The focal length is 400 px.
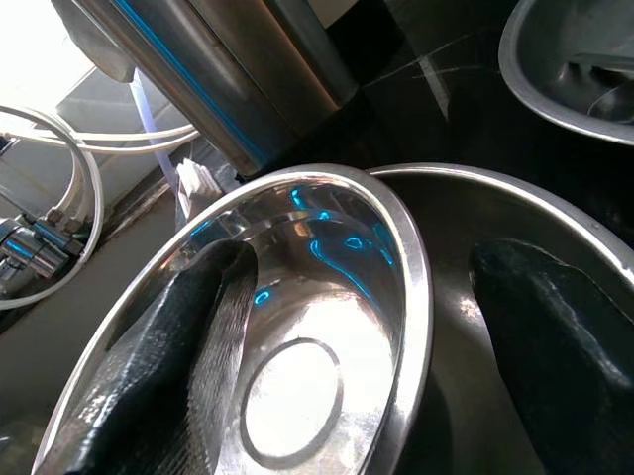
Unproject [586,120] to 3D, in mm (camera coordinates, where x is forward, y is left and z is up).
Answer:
(106, -75, 30)

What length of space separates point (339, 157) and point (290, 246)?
91 mm

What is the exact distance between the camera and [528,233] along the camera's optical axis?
109 mm

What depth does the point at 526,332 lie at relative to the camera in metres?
0.072

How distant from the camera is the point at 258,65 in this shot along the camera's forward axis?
0.206 metres

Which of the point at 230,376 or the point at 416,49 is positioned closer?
the point at 230,376

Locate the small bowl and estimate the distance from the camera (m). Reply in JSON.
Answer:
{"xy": [298, 396], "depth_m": 0.132}

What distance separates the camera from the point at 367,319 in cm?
13.3

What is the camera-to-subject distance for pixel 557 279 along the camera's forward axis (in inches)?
2.72

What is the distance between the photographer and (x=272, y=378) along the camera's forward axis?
0.141m

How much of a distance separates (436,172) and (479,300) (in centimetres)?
5.5

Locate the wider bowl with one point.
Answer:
(466, 219)

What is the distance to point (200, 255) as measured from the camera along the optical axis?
0.087m

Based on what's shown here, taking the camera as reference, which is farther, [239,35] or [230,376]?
[239,35]

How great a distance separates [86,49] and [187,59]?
0.415 feet

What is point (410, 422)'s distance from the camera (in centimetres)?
6.8

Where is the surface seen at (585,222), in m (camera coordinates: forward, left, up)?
(0.094, -0.066, 0.002)

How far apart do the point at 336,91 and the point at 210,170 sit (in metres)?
0.133

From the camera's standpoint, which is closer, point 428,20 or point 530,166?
point 530,166
